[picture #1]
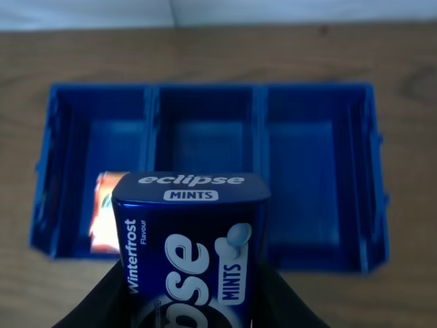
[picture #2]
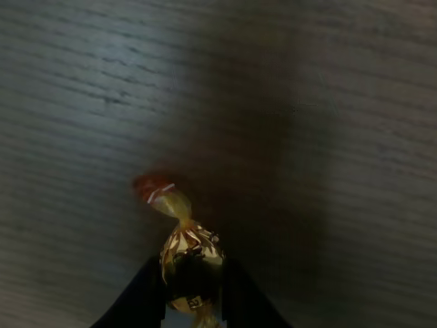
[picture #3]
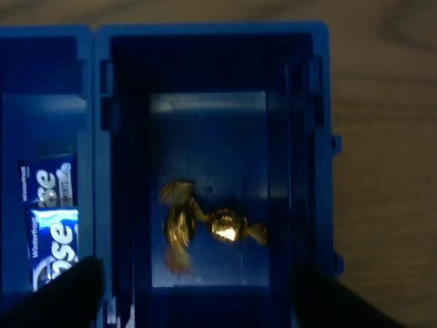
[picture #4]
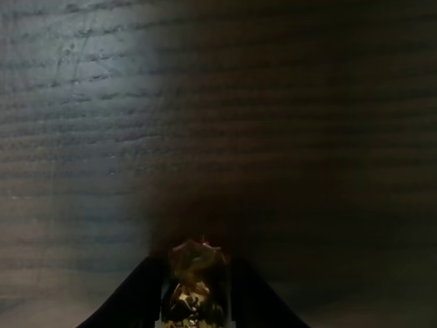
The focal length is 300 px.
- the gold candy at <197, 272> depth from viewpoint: 3.2 inches
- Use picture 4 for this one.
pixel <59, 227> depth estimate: 3.5 inches
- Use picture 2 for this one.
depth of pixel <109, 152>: 3.4 inches
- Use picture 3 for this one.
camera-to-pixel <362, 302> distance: 2.7 inches
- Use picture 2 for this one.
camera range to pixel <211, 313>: 3.5 inches
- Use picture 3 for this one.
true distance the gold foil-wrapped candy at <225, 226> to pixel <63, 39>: 5.4 inches
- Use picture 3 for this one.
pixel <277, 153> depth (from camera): 7.1 inches
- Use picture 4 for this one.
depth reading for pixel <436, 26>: 2.9 inches
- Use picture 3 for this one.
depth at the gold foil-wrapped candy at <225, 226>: 7.6 inches
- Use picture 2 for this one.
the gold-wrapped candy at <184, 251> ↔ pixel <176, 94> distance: 1.8 inches
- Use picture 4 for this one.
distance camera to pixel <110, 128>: 3.1 inches
